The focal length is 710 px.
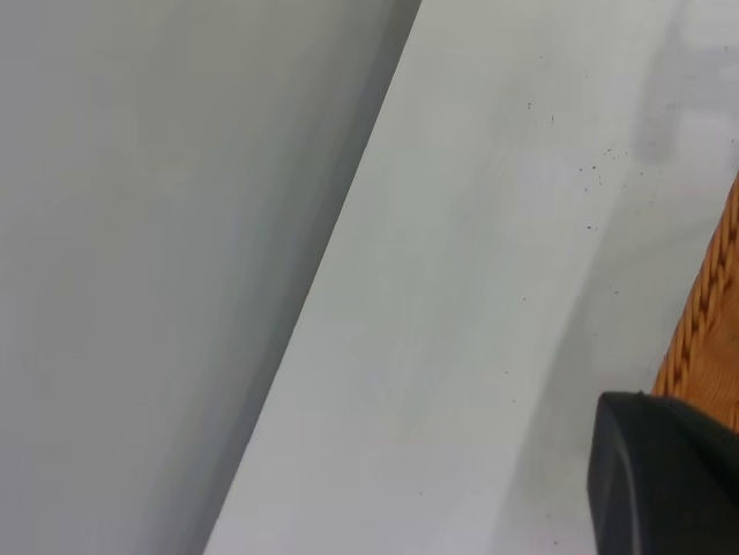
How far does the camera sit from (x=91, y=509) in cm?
59.6

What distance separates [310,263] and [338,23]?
9.36 inches

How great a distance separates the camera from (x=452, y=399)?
22.19 inches

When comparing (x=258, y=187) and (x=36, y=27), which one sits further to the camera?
(x=258, y=187)

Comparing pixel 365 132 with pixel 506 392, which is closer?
pixel 506 392

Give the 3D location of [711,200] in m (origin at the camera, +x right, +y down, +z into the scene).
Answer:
(0.234, -0.060, 0.501)

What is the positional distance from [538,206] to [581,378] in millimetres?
142

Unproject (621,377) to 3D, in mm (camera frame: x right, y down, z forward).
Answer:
(173, 65, 503)

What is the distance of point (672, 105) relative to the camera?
531mm

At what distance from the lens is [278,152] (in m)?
0.67

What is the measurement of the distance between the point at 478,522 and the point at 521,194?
0.847 feet

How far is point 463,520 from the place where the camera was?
536 mm

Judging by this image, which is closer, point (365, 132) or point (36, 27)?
point (36, 27)

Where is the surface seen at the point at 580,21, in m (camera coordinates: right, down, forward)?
(0.167, -0.218, 0.589)

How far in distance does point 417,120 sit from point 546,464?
32.3cm

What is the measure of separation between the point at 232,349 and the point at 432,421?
0.22 meters

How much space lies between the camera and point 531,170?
578 millimetres

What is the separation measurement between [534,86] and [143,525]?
0.52 m

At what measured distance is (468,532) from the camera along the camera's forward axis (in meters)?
0.53

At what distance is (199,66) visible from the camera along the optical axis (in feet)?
1.88

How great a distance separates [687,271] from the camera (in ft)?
1.63
